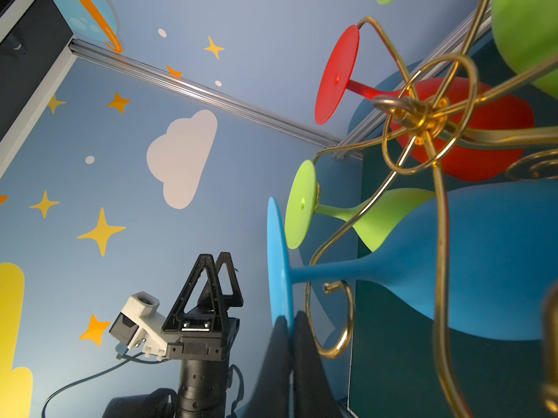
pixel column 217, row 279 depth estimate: 27.1 cm
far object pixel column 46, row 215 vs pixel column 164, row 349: Pixel column 46, row 215
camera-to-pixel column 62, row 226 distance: 59.1 cm
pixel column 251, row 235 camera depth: 70.5 cm
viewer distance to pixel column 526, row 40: 12.8 cm
